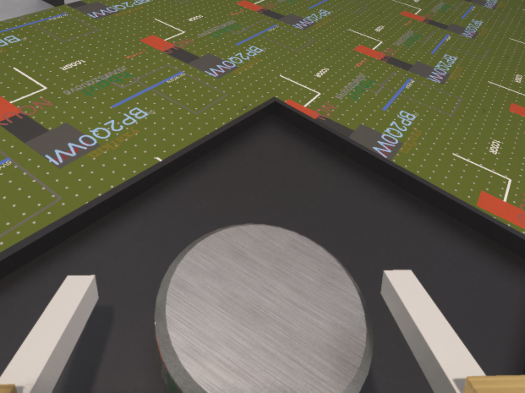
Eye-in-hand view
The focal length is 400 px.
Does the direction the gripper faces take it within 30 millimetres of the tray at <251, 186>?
Yes.
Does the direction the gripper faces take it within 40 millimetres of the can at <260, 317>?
Yes.
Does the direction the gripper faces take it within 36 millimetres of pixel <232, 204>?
Yes.
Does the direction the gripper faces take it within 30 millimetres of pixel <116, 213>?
No.
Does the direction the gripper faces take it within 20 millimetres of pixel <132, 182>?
No.
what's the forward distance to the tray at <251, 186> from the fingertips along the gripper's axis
11.3 centimetres.
